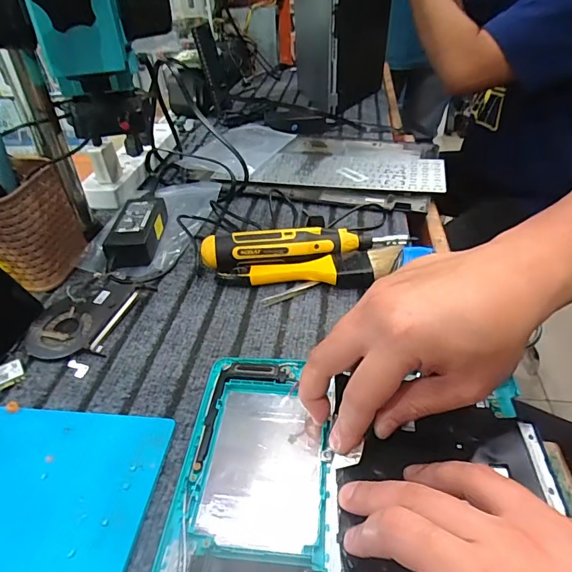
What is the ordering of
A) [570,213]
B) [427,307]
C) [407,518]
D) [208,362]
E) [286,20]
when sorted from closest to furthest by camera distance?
[407,518]
[427,307]
[570,213]
[208,362]
[286,20]

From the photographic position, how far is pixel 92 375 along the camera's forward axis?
35.7 centimetres

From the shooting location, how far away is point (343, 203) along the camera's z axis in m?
0.568

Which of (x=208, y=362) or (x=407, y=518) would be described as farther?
(x=208, y=362)

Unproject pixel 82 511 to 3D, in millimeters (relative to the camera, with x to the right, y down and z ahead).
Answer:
(-124, 138, 265)

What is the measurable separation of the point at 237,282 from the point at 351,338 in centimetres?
19.4

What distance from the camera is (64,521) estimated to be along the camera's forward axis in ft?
0.856

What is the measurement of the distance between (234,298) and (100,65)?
22.4 cm

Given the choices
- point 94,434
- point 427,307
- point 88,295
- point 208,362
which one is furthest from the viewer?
point 88,295

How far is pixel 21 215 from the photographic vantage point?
1.311 feet

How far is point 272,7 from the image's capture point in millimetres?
1154

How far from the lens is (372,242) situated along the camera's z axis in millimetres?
466

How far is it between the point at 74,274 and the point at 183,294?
0.424ft

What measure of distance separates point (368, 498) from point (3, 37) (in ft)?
1.351

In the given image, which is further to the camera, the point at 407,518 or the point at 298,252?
the point at 298,252

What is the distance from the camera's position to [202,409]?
32.1cm

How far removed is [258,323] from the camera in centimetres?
39.6

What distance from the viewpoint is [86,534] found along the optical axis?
0.254 m

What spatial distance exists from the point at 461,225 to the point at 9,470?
97.9cm

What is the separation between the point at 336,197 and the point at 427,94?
1160mm

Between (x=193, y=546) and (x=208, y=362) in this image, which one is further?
(x=208, y=362)

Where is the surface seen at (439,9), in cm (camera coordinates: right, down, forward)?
(25.2, -45.3, 71.0)

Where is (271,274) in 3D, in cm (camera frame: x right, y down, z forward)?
(-1.4, -1.2, 43.0)
